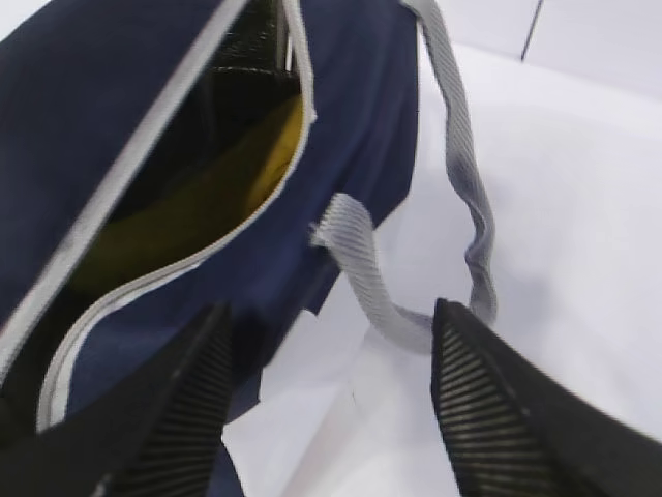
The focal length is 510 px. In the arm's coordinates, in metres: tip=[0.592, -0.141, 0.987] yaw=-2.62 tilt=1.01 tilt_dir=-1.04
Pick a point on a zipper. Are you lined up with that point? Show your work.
Zipper: pixel (54, 396)
Where the gripper would land if it went straight down: (331, 473)
Gap right in the picture: about -0.069 m
Gap up in the picture: about -0.009 m (measured in the arm's xy plane; from this camera angle, the point appears above the landing spot)
Picture right, in the arm's axes = (cos(yaw), sin(yaw)) = (cos(-2.62), sin(-2.62)) = (-0.867, -0.498)
Picture up, in the arm's axes = (-sin(yaw), cos(yaw)) = (0.498, -0.867)
Move = gap right * picture right + gap up * picture up = -0.069 * (-0.867, -0.498) + (-0.009) * (0.498, -0.867) = (0.055, 0.042) m
Target = tip + move = (0.592, -0.141) + (0.055, 0.042) = (0.647, -0.099) m
Length of the move = sqrt(0.055^2 + 0.042^2) = 0.069 m
Lined up (within 0.02 m)? 0.069 >= 0.02, so no
